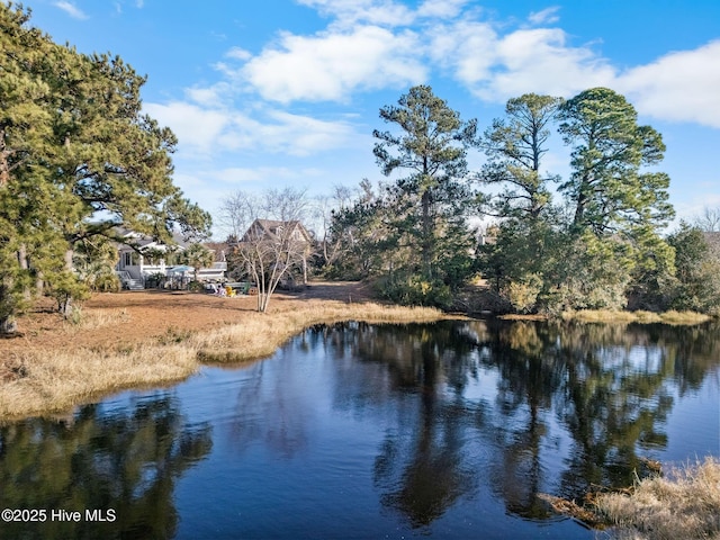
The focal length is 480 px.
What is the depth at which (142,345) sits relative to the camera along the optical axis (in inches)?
751

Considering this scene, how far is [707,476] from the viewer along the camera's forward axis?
30.9 ft

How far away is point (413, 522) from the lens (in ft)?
28.5

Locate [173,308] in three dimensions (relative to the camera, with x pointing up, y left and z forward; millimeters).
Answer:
(-2344, 11245, 29266)

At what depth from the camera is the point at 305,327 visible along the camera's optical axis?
3081 centimetres

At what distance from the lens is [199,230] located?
25.0 metres

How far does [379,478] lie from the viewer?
10305mm

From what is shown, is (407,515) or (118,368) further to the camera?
(118,368)

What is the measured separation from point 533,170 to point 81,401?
110 feet

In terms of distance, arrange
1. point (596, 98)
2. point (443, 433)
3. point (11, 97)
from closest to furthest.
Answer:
1. point (443, 433)
2. point (11, 97)
3. point (596, 98)

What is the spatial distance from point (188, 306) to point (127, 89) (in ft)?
42.9

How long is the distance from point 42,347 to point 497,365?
17.9 meters

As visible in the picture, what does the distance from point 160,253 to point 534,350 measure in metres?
19.8

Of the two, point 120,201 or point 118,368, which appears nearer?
point 118,368

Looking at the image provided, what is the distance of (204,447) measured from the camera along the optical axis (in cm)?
1173

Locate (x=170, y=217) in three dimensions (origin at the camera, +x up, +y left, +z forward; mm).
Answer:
(2642, 9573, 24469)

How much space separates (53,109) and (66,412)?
1264cm

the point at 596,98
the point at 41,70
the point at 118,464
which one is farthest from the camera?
the point at 596,98

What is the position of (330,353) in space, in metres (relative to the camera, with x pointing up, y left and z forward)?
(-4.04, 1.44, 23.34)

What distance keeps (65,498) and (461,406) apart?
10625 mm

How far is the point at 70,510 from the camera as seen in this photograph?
8.74 m

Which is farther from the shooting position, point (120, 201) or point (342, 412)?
point (120, 201)

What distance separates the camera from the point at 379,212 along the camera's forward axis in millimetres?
39844
